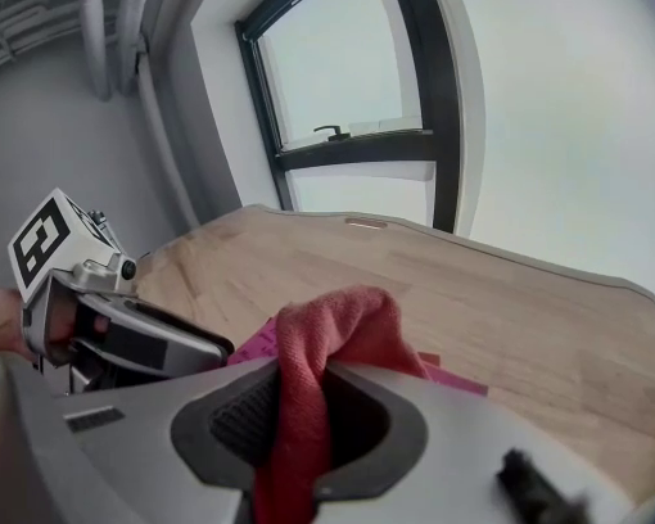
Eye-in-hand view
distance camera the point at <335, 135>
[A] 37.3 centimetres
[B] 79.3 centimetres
[B]
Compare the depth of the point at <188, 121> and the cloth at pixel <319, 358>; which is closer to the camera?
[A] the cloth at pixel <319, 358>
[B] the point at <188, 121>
[A]
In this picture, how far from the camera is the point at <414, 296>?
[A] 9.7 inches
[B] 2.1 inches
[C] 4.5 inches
[A]
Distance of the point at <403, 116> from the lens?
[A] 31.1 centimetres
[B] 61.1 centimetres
[B]
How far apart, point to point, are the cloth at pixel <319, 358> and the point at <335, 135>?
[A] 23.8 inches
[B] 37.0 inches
[B]
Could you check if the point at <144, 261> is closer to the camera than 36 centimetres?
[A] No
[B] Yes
[A]
